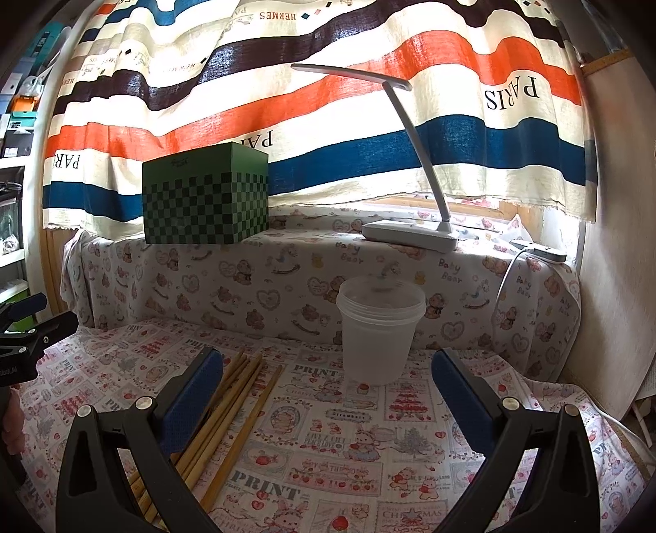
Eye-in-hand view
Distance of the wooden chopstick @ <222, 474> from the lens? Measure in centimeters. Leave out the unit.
13.8
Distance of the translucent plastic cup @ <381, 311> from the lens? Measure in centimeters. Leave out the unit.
22.8
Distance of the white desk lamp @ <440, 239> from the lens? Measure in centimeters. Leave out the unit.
28.4
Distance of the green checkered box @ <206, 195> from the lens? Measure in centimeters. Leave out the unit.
28.7
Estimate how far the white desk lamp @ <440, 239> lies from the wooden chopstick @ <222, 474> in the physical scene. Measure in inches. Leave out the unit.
13.1
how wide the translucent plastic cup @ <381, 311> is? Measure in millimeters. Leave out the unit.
75
